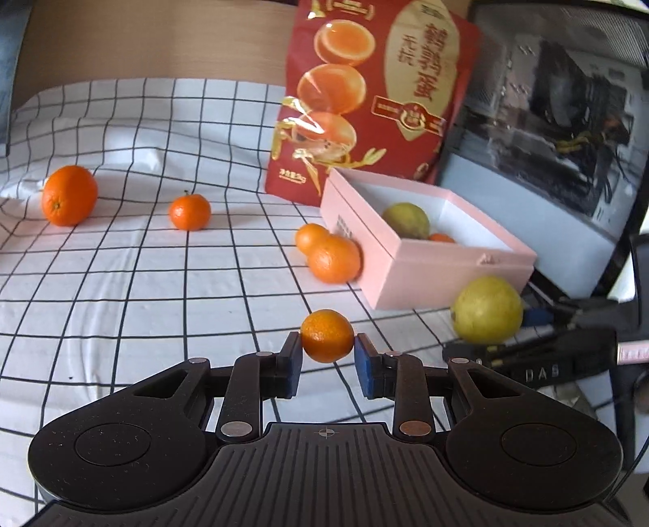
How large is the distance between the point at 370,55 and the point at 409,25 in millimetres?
81

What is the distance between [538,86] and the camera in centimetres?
27.9

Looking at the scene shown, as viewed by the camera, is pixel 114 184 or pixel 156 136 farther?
pixel 156 136

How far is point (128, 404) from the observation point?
0.198 ft

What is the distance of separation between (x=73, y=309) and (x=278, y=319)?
164 millimetres

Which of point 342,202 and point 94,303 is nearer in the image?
point 94,303

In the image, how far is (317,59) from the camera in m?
0.326

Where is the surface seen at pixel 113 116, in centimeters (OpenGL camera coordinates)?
(-31.5, 22.6, -32.8)

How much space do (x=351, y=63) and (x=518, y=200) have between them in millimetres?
282

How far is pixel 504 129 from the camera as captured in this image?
39.3 cm

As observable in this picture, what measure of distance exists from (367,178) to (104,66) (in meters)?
0.435

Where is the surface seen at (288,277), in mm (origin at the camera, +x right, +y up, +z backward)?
(-32, -9, -268)

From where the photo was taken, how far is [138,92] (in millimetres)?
328

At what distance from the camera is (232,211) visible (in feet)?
1.187

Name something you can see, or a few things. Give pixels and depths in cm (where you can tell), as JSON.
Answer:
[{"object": "dark glass-fronted case", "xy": [560, 134]}, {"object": "pink box", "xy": [430, 267], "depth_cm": 24.0}, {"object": "red snack bag", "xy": [372, 101], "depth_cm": 35.2}, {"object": "small mandarin", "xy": [327, 335], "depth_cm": 14.3}, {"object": "stemmed mandarin", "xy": [190, 212], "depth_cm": 28.5}]

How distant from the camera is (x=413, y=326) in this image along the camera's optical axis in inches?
9.64

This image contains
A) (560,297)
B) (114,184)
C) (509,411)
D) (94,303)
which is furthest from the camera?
(114,184)

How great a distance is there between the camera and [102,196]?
0.982 feet
